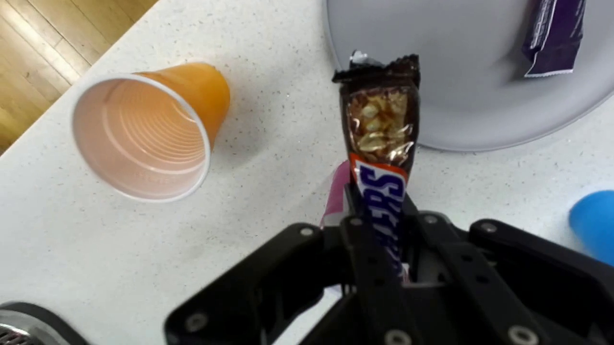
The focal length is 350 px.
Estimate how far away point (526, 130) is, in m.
0.32
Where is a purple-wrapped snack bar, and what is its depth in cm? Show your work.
Position in the image: (550, 46)
Edges: (526, 36), (580, 40)
Size in pixels = sqrt((580 - 526)^2 + (40 - 36)^2) = 54 px
Physical size ≈ 3.9 cm
Depth = focal length * physical size / size in pixels = 350 * 3.9 / 54 = 25.3 cm
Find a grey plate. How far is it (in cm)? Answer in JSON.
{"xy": [491, 110], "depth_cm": 31.6}
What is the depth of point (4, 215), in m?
0.42
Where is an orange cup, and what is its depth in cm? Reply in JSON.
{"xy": [150, 114], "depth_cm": 29.8}
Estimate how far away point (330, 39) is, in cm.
28.3
